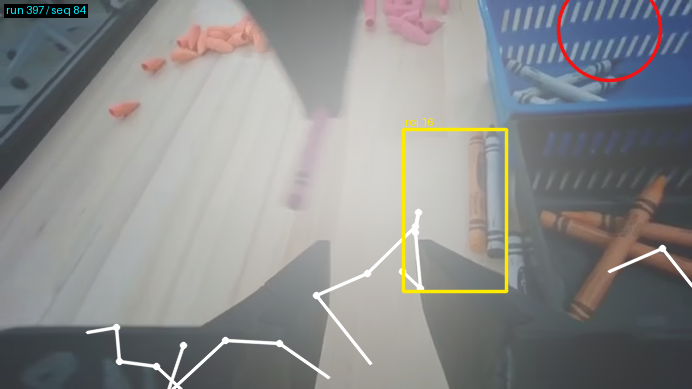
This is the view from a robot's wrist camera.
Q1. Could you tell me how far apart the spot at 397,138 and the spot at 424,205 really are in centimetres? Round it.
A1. 6 cm

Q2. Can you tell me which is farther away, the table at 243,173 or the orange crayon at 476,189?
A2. the table

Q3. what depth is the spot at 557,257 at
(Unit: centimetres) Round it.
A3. 17 cm

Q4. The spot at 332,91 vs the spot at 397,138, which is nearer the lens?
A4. the spot at 332,91

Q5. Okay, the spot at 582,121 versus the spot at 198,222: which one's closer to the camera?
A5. the spot at 582,121

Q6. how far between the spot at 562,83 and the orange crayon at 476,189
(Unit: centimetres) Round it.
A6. 9 cm

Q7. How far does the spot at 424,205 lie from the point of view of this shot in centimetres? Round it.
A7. 20 cm

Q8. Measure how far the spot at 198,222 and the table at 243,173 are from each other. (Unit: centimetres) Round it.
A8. 4 cm

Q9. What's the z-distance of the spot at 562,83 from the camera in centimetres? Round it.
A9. 22 cm

